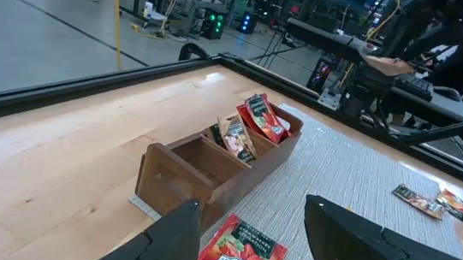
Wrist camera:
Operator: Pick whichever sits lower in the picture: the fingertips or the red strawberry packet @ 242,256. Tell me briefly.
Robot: In the picture, the red strawberry packet @ 242,256 appears lower than the fingertips.
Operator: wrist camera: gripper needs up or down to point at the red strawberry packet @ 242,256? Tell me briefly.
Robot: It's down.
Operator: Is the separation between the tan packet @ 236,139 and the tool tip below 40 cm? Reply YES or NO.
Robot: YES
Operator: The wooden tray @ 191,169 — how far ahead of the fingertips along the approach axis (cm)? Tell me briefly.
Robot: Approximately 12.6 cm.
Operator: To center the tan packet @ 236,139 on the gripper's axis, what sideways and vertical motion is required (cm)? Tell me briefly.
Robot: Move the gripper 0.3 cm right and 4.1 cm down.
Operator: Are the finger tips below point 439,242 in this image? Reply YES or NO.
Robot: NO.
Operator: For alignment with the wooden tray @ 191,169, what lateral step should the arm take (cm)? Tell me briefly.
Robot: Roughly 4.0 cm left for the wooden tray @ 191,169.
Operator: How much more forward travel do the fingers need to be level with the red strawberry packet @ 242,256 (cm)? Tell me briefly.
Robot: Something like 10.8 cm.
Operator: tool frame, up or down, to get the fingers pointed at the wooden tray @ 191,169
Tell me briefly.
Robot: Move the gripper down.
